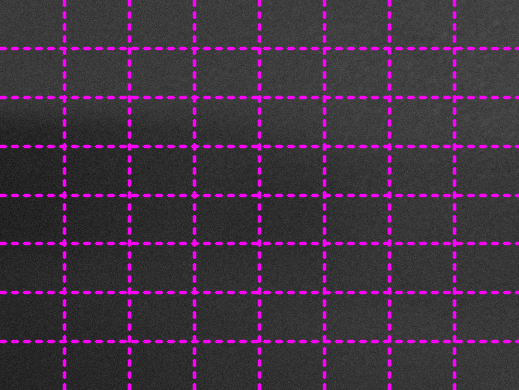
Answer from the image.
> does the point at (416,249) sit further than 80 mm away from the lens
Yes.
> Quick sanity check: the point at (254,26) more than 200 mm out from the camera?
No.
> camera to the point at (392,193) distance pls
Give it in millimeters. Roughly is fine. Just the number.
134
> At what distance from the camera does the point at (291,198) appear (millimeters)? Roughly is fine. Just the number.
133
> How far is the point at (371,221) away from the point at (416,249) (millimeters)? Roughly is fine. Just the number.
11
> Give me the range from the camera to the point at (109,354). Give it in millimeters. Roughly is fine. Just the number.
137
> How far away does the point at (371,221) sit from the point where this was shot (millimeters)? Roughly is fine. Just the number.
134
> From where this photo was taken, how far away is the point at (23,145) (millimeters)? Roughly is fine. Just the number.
131
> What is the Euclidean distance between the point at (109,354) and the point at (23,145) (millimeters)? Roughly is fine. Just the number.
46
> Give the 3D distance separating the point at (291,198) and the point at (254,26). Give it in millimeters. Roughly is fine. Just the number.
33
